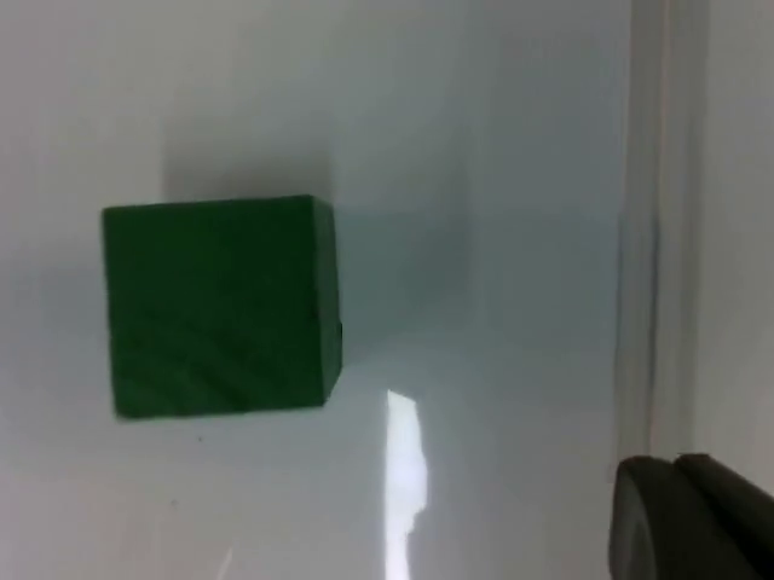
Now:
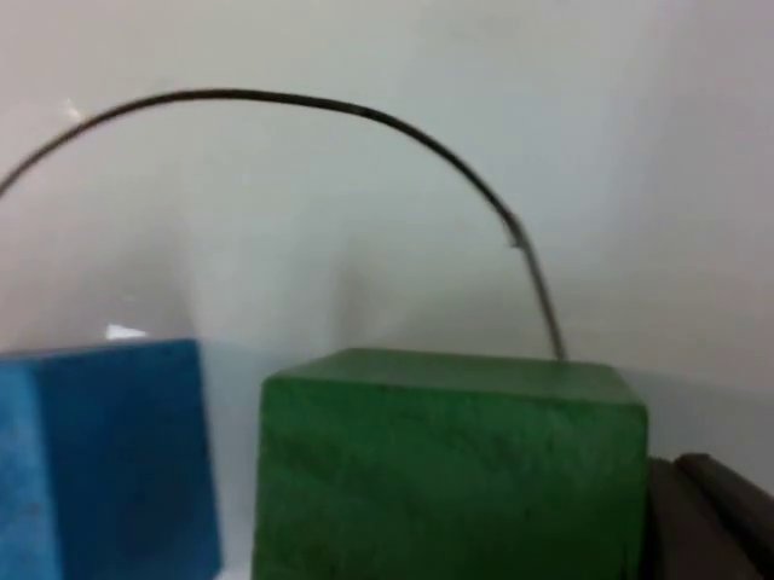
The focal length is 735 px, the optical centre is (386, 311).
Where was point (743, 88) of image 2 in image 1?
[28, 24]
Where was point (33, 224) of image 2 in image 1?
out of view
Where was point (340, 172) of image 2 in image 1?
out of view
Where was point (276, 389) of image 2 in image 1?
moved
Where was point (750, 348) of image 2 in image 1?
[62, 179]
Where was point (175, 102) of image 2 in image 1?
out of view
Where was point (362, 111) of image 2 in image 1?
out of view
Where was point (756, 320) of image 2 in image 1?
[62, 162]
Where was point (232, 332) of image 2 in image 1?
out of view
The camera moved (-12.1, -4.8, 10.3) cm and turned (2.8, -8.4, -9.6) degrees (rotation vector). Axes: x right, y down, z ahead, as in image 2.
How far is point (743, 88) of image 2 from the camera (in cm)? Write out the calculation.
In image 1: (28, 24)
Lens distortion: small
With the camera's turn undone = (28, 24) rotated by (-2.8, 8.4, 9.6) degrees = (203, 35)
Disparity in x = 203 - 743 = -540 px
Pixels from centre = 203 - 386 = -183 px
Depth = (focal length × move right - pixels from centre × move ahead) / disparity = (735 × (-12.1) - (-183) × 10.3) / (-540) = (-8893.5 - (-1884.9)) / (-540) = -7008.6 / (-540) = 13.0 cm
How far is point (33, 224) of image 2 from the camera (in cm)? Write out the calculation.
In image 1: out of view, so can't triangulate
Depth by eye ≈ 16.4 cm
